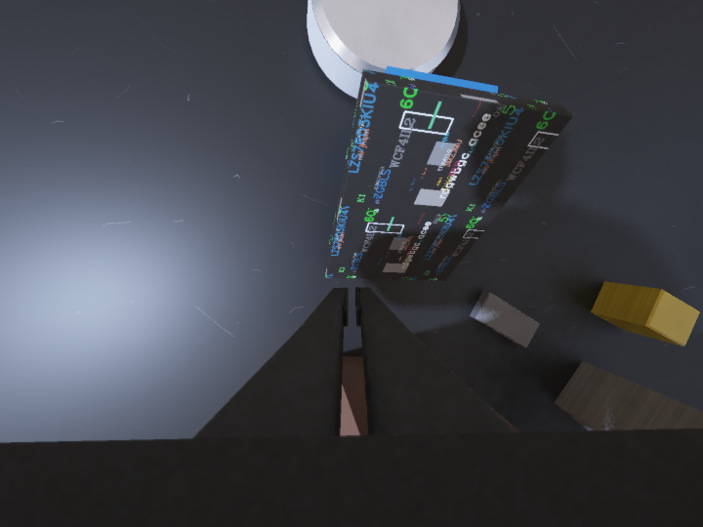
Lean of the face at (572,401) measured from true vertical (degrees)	0
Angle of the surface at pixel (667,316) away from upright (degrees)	90
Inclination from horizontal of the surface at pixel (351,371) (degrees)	90
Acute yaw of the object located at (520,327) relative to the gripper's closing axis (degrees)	32
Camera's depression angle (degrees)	78
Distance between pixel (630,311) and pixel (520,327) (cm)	7.9
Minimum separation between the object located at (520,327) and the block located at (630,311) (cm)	5.5
